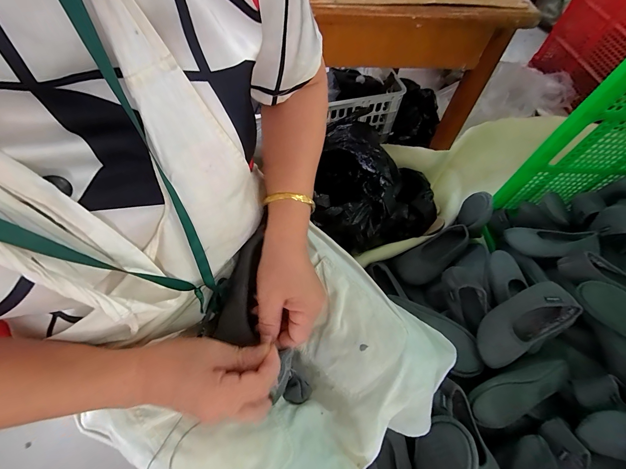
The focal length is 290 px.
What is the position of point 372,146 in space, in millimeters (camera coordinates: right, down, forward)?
(142, -210, 698)

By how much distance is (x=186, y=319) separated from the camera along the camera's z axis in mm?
337

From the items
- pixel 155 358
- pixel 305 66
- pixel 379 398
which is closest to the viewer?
pixel 155 358

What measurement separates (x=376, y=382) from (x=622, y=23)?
155.5 centimetres

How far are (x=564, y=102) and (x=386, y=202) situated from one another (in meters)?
1.111

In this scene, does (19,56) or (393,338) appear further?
(393,338)

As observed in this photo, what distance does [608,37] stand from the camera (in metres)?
1.097

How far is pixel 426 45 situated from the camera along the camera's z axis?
22.83 inches

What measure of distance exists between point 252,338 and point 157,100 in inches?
9.76

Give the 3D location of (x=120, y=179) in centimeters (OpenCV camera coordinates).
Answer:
(-12.0, -3.4, 18.2)

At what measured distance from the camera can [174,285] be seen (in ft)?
0.828

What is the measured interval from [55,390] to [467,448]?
553 millimetres

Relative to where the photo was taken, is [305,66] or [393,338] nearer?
[305,66]

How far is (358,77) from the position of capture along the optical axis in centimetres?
94.8

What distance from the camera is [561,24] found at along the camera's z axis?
131.7cm

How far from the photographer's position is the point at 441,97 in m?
1.153

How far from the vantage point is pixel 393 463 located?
52.5 centimetres

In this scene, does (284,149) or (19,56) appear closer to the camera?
(19,56)

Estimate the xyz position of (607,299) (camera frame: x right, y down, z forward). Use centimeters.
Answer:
(67.7, 14.9, 67.5)

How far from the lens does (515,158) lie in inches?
41.45

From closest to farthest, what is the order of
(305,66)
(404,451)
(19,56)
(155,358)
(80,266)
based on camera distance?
(19,56) → (80,266) → (155,358) → (305,66) → (404,451)

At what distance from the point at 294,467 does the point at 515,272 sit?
0.695 meters

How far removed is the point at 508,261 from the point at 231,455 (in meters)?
0.751
